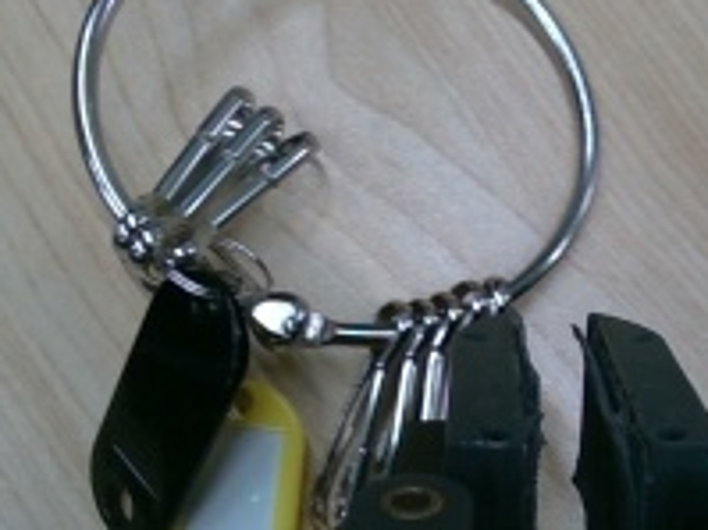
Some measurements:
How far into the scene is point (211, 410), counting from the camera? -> I'd estimate 11.9 cm.
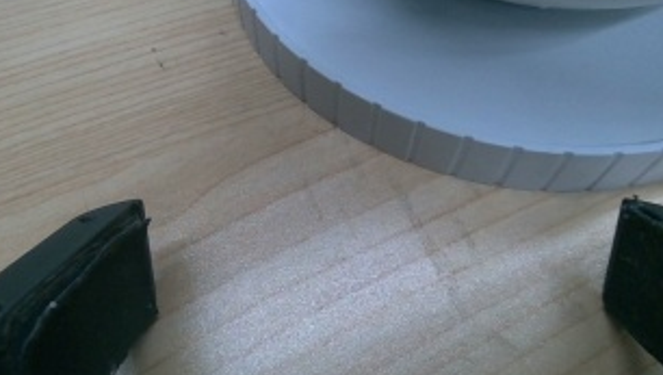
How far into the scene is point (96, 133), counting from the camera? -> I'd estimate 14.7 cm.
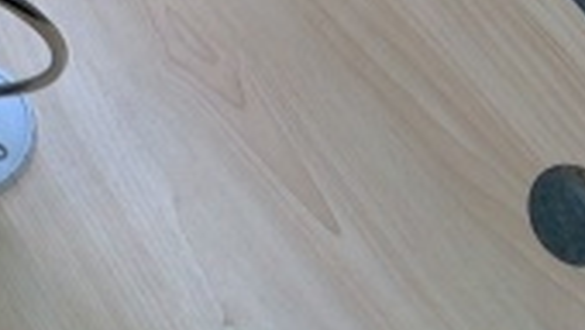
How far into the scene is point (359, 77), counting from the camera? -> I'd estimate 36.8 cm.
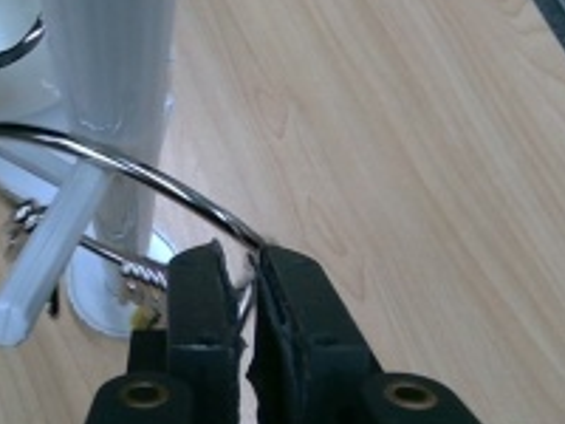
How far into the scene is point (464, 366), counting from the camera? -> I'd estimate 33.2 cm.
